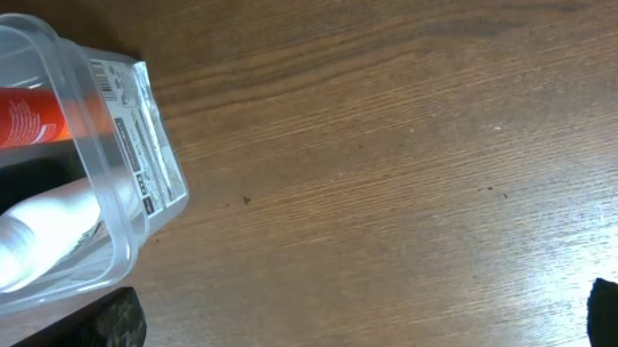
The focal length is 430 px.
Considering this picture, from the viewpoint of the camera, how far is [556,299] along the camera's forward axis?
28.7cm

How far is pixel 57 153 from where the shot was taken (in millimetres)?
320

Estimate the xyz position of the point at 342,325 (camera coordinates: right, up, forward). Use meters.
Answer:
(0.025, -0.109, 0.314)

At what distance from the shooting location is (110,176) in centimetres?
21.6

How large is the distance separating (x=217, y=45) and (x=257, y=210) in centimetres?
11.4

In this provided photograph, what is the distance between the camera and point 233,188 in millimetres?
305

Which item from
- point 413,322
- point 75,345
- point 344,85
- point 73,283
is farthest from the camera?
point 413,322

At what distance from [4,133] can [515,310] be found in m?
0.311

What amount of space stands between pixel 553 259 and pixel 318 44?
215 millimetres

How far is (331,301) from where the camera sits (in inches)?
12.25

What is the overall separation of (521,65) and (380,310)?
0.628ft

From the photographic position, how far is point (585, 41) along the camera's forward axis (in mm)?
250

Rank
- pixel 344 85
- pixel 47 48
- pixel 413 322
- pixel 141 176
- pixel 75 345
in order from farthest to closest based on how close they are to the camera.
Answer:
pixel 413 322 > pixel 344 85 > pixel 141 176 > pixel 47 48 > pixel 75 345

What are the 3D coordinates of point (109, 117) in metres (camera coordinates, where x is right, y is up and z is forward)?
(-0.104, 0.029, 0.234)

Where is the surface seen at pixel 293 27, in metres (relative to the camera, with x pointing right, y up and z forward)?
(-0.010, 0.095, 0.277)

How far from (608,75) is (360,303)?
0.733 ft

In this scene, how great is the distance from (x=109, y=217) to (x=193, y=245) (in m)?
0.112

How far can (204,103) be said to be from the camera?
296 millimetres

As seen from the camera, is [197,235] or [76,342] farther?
[197,235]

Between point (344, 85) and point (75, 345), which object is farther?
point (344, 85)

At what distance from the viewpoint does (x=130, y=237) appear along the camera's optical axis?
0.723 ft

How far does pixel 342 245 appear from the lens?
30.1cm

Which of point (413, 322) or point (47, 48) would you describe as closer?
point (47, 48)
